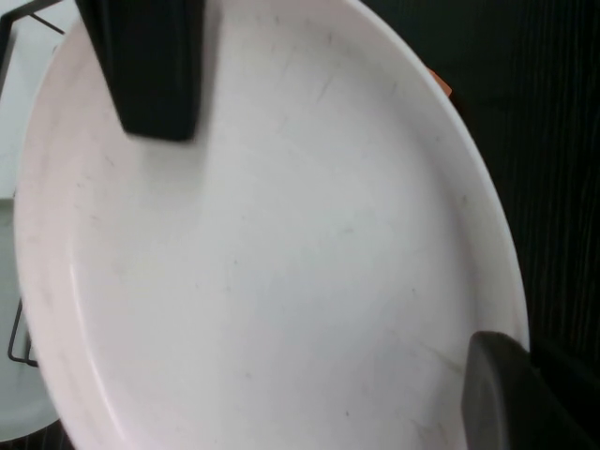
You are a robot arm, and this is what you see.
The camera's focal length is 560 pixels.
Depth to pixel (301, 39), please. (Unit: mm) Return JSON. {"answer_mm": 145}
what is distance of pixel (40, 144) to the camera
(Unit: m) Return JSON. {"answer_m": 0.206}
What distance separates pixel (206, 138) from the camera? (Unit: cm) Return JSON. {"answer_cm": 17.8}
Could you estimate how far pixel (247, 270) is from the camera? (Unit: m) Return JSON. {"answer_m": 0.185}
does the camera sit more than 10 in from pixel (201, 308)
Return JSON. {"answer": false}
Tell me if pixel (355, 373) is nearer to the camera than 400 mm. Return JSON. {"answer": true}
